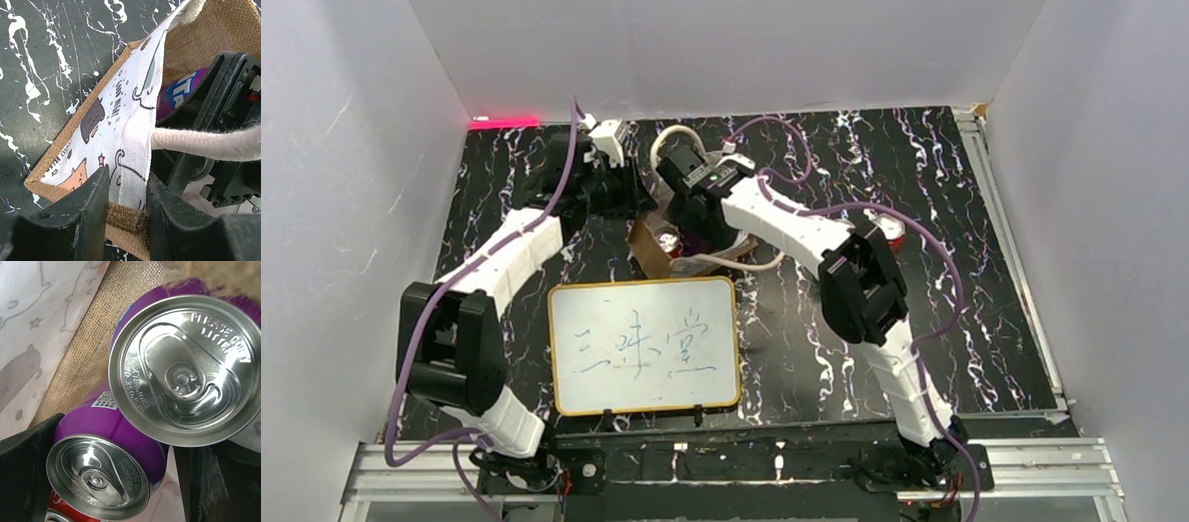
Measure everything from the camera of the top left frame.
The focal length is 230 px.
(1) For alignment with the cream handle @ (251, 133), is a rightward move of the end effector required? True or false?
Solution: True
